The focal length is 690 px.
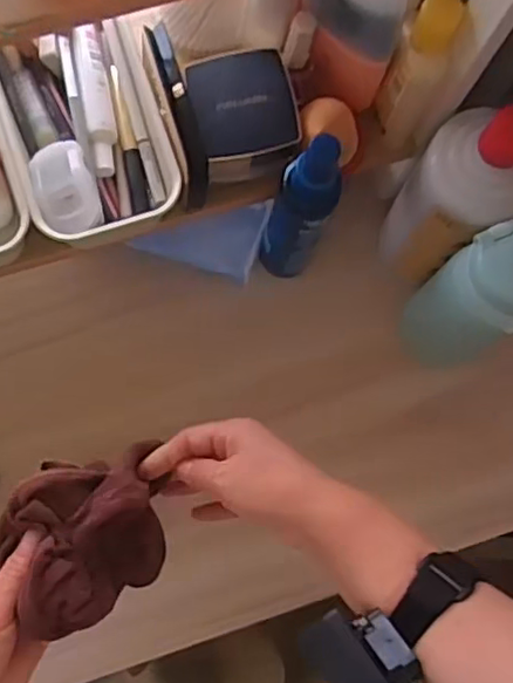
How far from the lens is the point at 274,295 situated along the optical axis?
1.935 ft

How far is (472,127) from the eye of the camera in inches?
18.83

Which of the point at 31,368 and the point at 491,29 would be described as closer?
the point at 491,29

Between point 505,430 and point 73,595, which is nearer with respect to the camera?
point 73,595

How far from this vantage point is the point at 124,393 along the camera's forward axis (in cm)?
57.0

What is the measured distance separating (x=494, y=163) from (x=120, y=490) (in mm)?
312

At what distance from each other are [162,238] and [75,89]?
0.134 m

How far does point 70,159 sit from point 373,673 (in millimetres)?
355

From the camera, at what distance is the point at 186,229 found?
57.4cm

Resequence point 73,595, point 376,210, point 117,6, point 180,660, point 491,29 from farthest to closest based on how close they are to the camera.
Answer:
point 180,660
point 376,210
point 491,29
point 73,595
point 117,6

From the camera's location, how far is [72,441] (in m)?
0.559

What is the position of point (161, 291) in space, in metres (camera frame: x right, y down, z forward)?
(-0.081, -0.040, 0.586)

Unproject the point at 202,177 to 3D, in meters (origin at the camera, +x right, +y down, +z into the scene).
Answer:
(-0.037, -0.107, 0.479)

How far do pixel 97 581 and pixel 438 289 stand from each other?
0.995ft

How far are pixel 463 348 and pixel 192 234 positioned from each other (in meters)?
0.230

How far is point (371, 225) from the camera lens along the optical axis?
0.618 metres

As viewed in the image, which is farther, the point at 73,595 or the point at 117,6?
the point at 73,595

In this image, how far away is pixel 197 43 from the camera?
1.751 feet

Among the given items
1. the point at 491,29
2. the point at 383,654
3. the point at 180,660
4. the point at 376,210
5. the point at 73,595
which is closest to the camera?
the point at 383,654

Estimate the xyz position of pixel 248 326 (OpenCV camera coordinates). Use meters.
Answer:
(-0.007, -0.011, 0.582)

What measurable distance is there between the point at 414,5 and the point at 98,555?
375mm

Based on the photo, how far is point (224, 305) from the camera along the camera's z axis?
586 millimetres

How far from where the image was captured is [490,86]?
0.531m
